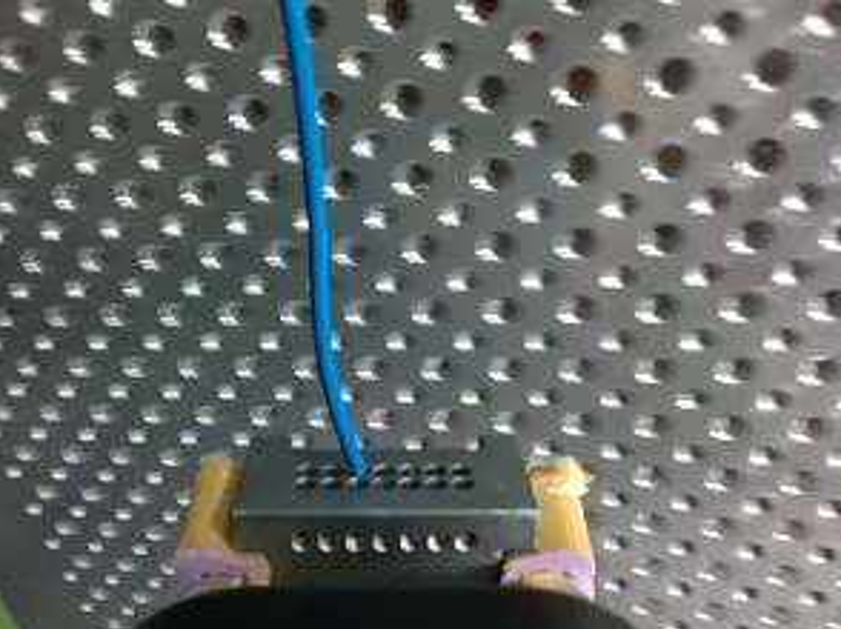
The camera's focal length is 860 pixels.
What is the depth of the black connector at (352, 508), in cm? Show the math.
Actual span ≈ 4.0 cm
Endpoints: (233, 508), (536, 508)
Apparent span = 536 - 233 = 303 px
Depth = focal length × actual span / apparent span = 860 × 4.0 / 303 = 11.4 cm
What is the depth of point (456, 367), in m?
0.25
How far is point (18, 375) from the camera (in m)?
0.29
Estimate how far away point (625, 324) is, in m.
0.23
